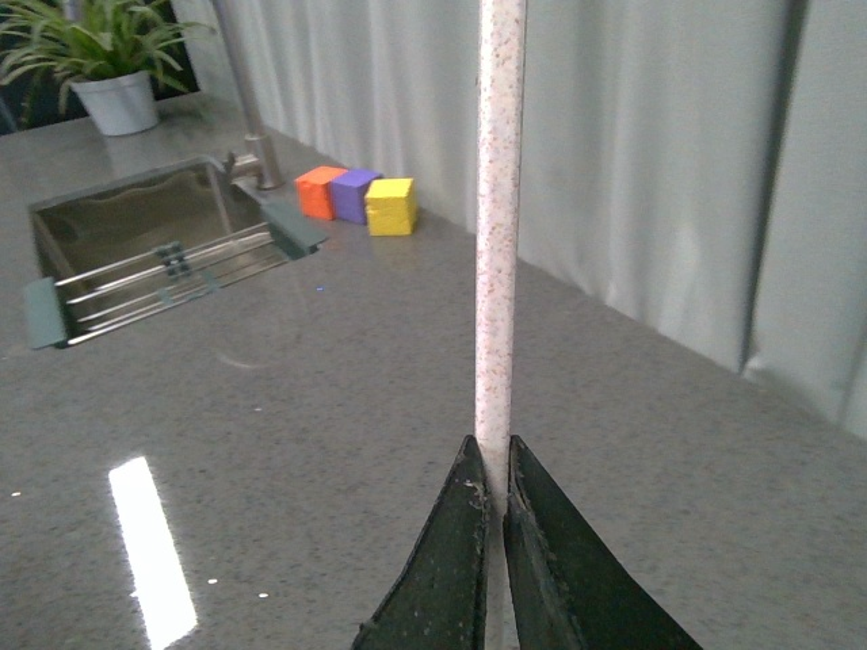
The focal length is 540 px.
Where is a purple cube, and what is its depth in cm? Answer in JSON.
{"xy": [347, 188], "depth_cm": 81.3}
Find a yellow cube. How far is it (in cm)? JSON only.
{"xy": [389, 199], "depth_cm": 76.3}
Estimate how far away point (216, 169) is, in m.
1.156
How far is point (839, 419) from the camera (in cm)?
43.4
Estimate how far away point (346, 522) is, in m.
0.405
